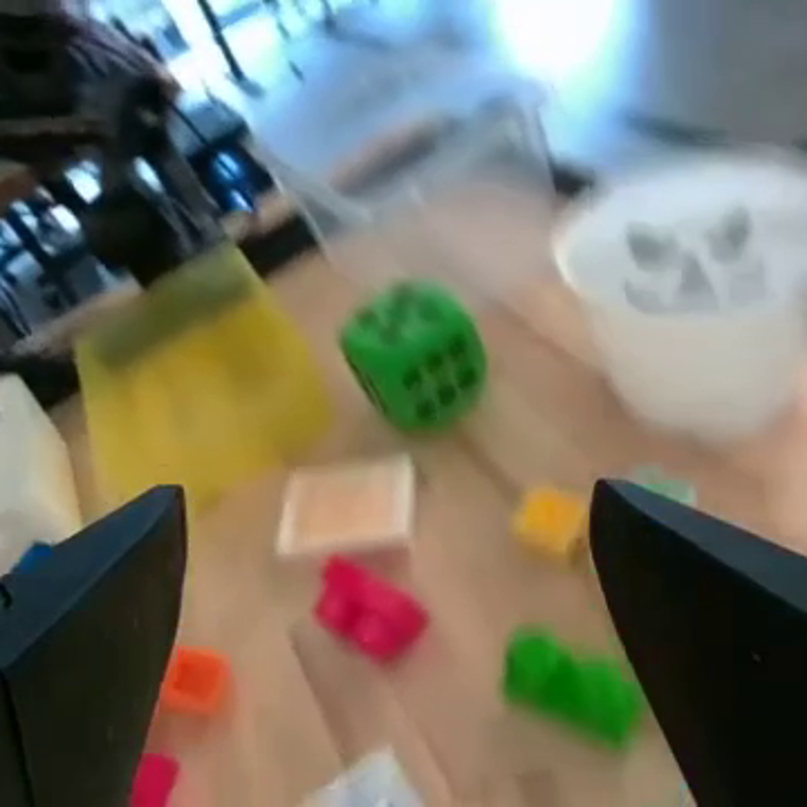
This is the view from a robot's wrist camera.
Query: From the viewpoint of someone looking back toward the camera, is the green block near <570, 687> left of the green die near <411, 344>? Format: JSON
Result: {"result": "yes"}
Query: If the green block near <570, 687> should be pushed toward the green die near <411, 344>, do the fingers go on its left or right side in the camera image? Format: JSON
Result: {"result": "right"}
